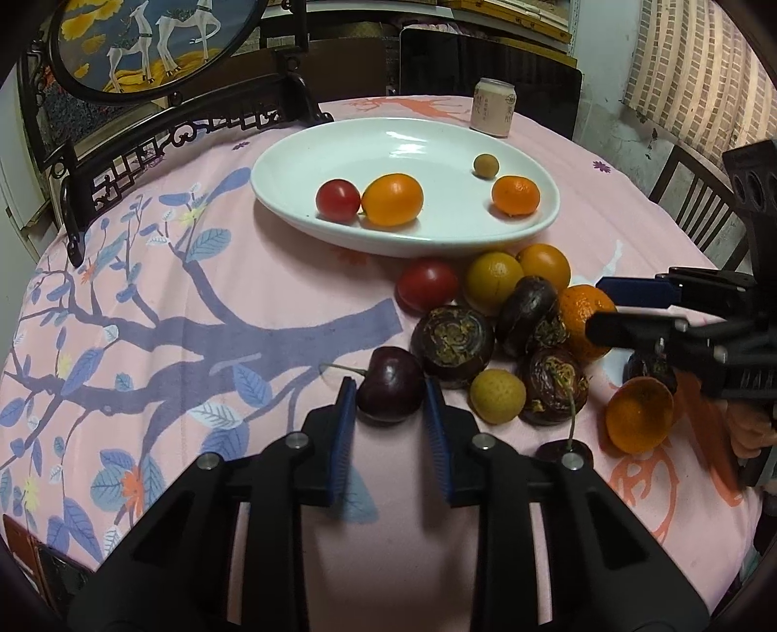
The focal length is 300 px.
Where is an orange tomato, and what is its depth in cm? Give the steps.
Location: (392, 201)
Edges: (361, 200), (423, 200)
Span in the image = 423 - 361 = 62 px
True span ≈ 4.0 cm
Distance from the camera = focal length × true span / span in the image = 300 × 4.0 / 62 = 19.4 cm
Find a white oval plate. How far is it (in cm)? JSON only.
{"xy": [457, 220], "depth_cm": 21.1}
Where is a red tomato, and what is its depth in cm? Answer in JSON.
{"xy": [338, 201], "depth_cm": 17.8}
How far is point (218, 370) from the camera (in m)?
0.13
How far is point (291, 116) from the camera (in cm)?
37.0
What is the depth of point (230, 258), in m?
0.18
